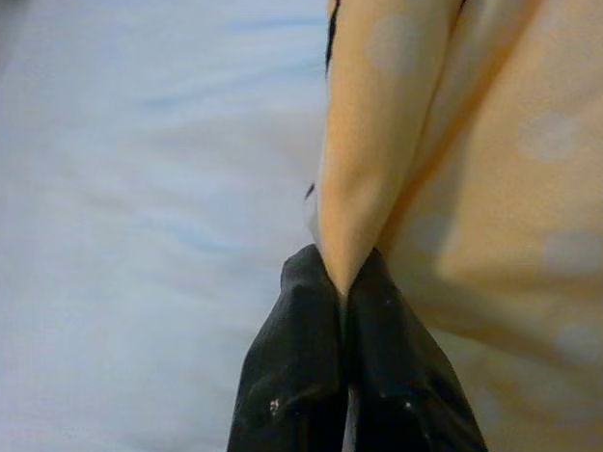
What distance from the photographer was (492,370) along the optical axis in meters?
0.094

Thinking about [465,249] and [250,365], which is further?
[465,249]

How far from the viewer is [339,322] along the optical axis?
6.9 cm

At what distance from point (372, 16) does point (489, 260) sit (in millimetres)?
57

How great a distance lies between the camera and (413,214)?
9.1 centimetres

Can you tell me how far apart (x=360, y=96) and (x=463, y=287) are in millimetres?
50

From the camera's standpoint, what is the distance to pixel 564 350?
0.087m

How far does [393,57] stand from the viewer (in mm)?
73

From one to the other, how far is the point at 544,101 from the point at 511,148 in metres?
0.011

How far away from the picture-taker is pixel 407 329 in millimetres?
64

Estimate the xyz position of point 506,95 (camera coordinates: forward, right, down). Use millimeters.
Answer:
(82, 44, -28)

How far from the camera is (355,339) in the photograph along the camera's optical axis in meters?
0.066

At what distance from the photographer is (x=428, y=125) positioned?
0.085 m

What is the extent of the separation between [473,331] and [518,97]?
5.4 centimetres

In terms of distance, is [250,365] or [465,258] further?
[465,258]

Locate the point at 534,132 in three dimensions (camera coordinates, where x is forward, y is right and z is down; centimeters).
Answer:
(8.1, 4.9, -2.0)

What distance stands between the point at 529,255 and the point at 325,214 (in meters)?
0.047

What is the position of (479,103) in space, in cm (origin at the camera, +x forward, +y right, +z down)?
(8.4, 3.9, -2.7)

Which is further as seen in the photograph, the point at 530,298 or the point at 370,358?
the point at 530,298

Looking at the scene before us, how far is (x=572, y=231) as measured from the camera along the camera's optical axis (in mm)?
81
